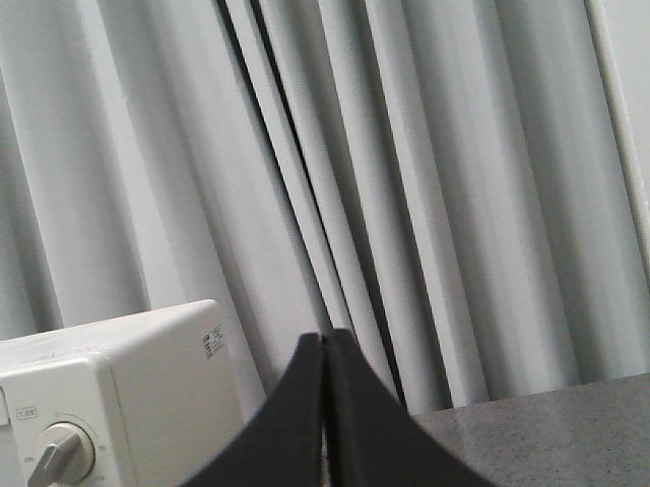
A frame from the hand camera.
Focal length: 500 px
Q1. does the camera sit more than 60 inches from the point at (7,24)
Answer yes or no.
A1. no

Q2. Distance of the point at (613,49) from the lens?
A2. 23.6 inches

Q3. How far is the point at (15,233) to the point at (311,240)?
A3. 16.3 inches

